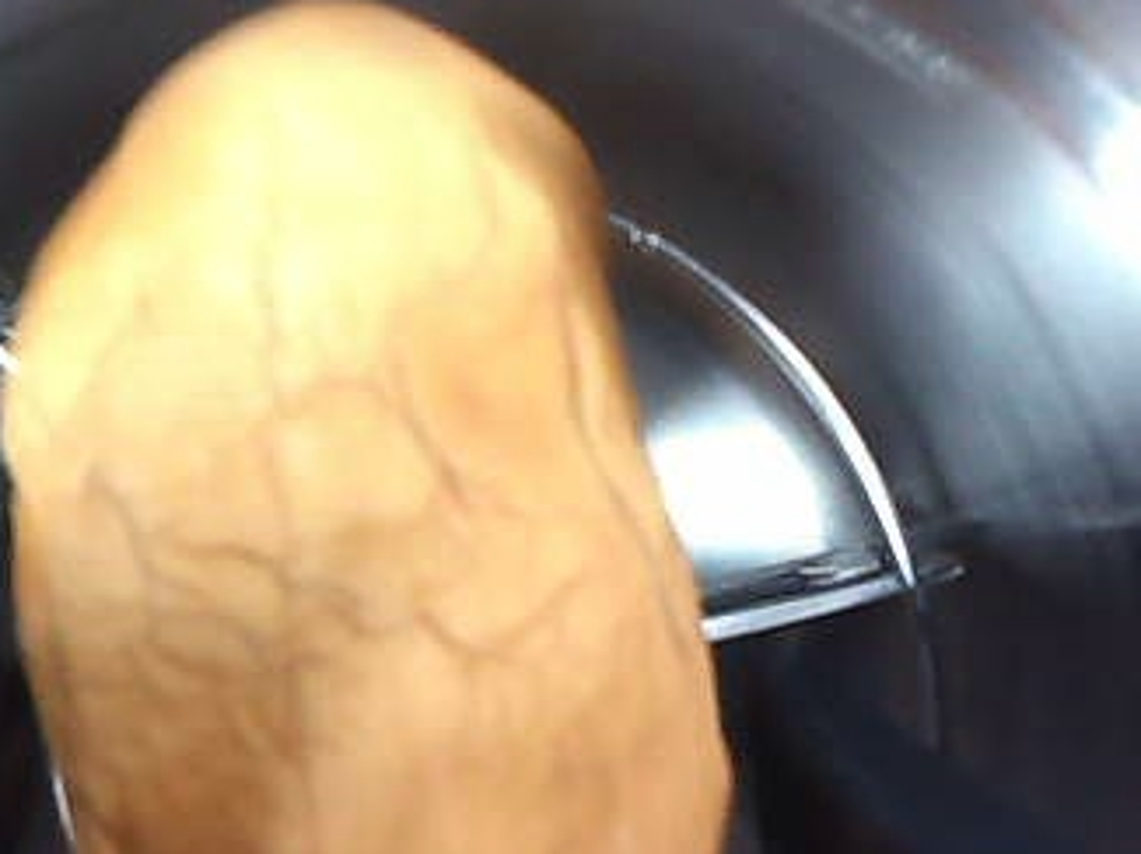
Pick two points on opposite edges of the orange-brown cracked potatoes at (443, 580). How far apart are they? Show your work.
Physical size ≈ 4.3 cm
Edge pixels: (29, 680), (672, 526)
Apparent size = √((672 − 29)² + (680 − 526)²) = 661 px
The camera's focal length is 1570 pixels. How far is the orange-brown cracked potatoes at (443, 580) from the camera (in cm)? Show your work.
Distance from the camera = focal length × physical size / apparent size = 1570 × 4.3 / 661 = 10.2 cm
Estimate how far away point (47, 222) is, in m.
0.13
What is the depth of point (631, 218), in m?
0.15
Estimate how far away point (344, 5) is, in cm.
11.6
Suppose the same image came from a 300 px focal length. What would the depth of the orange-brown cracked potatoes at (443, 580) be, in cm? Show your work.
Distance from the camera = focal length × physical size / apparent size = 300 × 4.3 / 661 = 2.0 cm
